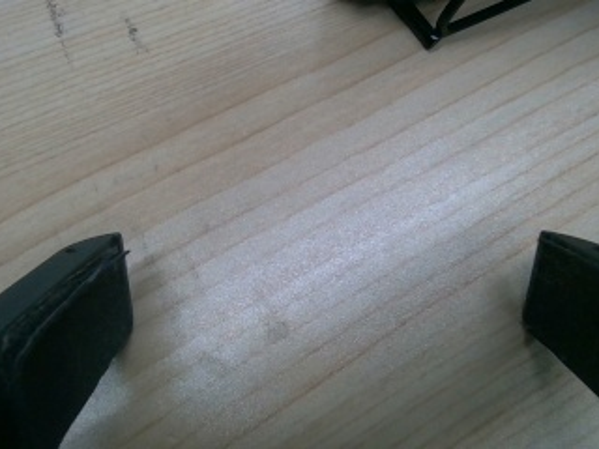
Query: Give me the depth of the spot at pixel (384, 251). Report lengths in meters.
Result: 0.104m
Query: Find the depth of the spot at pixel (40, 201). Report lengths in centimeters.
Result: 10.8cm
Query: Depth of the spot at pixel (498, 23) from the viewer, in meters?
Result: 0.131m
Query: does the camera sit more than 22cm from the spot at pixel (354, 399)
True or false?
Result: False
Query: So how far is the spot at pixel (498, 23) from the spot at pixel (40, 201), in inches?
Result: 5.8in
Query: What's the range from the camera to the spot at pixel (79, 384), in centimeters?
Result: 7.0cm
